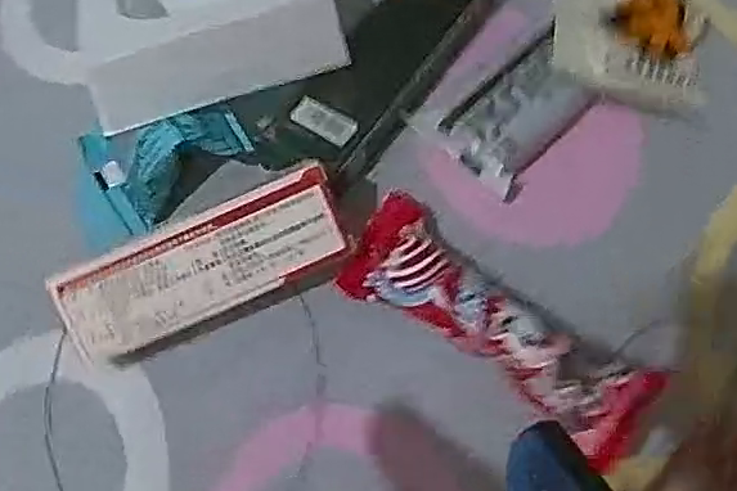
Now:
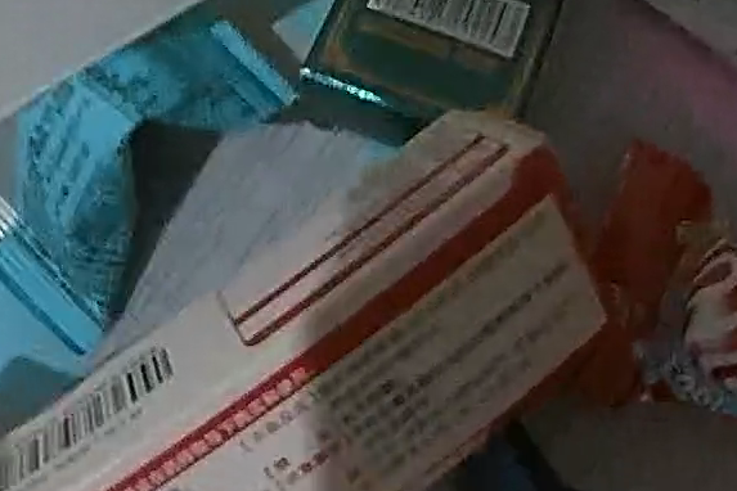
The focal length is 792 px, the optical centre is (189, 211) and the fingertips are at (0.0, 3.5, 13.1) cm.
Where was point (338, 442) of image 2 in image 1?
[221, 260]
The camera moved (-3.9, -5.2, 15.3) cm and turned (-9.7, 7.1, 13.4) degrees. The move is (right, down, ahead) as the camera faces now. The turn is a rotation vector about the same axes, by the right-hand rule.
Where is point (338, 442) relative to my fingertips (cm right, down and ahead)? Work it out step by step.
In image 1: (221, 260)
Lens distortion: small
Corrected for the turn = (221, 260) rotated by (9.7, -7.1, -13.4) degrees = (118, 129)
Parallax in y = 129 - 442 = -313 px
Pixels from centre = 129 - 211 = -82 px
Depth = (focal length × move down - pixels from centre × move ahead) / parallax = (792 × (-5.2) - (-82) × 15.3) / (-313) = (-4118.4 - (-1254.6)) / (-313) = -2863.8 / (-313) = 9.1 cm
Right of the camera = (x - centre x) × depth / focal length = (338 - 189) × 9.1 / 792 = 1.7 cm
Down from the camera = (y - centre y) × depth / focal length = (442 - 211) × 9.1 / 792 = 2.7 cm
From the fingertips = (right, down, depth) - fingertips = (1.7, 2.7, 9.1) - (0.0, 3.5, 13.1) = (1.7, -0.8, -4.0) cm
Would the fingertips close on that exact spot? maybe
